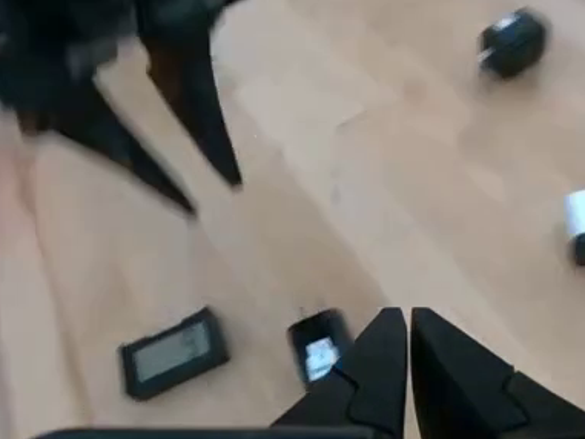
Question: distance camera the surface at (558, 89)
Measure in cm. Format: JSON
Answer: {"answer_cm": 34.3}

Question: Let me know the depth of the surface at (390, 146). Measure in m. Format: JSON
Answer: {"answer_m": 0.360}

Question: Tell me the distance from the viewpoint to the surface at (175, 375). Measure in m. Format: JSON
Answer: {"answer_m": 0.300}

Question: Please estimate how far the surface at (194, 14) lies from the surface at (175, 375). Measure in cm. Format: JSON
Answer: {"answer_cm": 19.7}

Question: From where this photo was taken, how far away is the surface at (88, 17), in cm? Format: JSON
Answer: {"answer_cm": 20.2}

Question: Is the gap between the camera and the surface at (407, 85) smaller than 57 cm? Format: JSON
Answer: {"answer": true}

